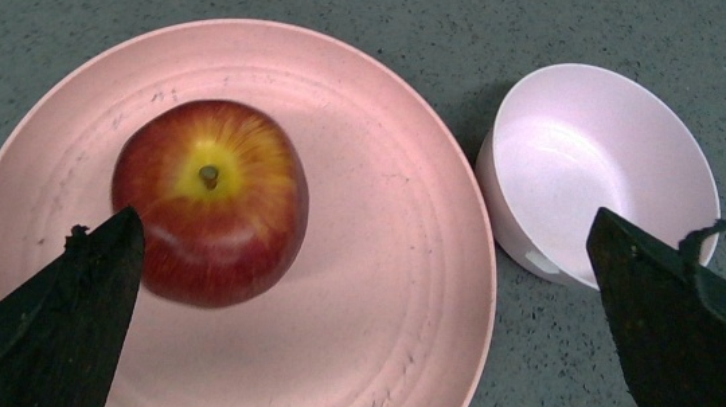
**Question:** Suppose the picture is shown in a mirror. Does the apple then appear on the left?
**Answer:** No.

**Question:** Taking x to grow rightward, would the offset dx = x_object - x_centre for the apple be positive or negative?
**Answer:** Negative.

